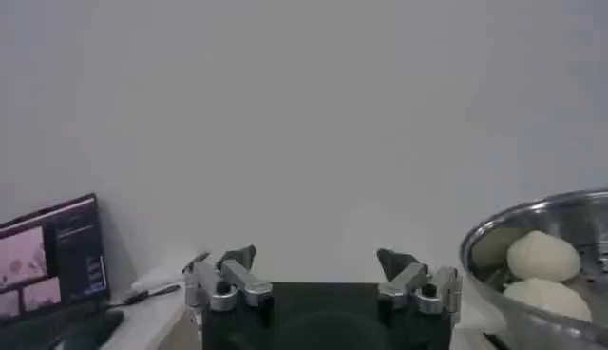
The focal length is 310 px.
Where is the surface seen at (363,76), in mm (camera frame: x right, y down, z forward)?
(121, -212, 649)

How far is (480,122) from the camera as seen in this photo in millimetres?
626

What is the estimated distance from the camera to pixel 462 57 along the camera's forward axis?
2.008ft

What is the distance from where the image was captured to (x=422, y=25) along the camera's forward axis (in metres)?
0.61

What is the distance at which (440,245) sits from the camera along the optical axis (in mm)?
676

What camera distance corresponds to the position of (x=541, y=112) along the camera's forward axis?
0.60 metres

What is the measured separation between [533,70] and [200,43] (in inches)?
26.76

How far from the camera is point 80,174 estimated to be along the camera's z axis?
771mm

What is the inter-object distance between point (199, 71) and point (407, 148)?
485mm

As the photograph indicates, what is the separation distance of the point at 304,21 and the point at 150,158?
0.47 m

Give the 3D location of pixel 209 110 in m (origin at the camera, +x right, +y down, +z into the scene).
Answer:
(-0.216, -0.154, 0.709)

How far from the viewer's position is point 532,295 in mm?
318

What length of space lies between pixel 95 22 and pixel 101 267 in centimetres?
57.1

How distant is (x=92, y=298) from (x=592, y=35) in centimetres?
115.4

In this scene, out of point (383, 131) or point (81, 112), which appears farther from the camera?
point (81, 112)

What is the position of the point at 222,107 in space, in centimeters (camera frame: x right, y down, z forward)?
(-18.4, -16.0, 70.4)

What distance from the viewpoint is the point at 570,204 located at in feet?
1.38

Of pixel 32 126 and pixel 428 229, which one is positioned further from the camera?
pixel 32 126

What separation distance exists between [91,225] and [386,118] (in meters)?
0.73

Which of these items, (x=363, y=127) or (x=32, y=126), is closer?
(x=363, y=127)

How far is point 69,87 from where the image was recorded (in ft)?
2.46
